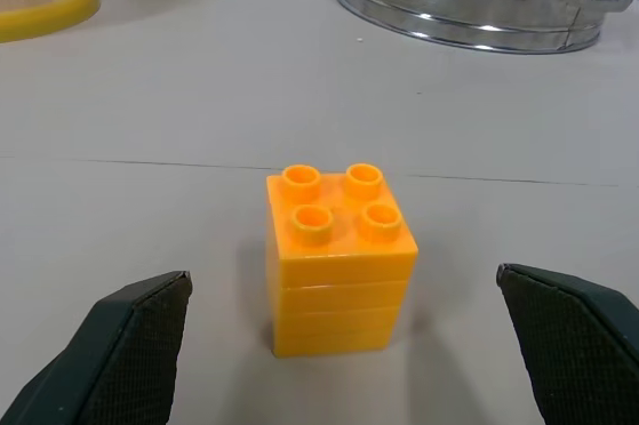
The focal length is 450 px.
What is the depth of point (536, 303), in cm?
8.4
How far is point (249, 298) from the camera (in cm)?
13.4
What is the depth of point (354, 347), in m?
0.12
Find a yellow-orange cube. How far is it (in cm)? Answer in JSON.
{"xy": [341, 259], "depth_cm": 10.1}
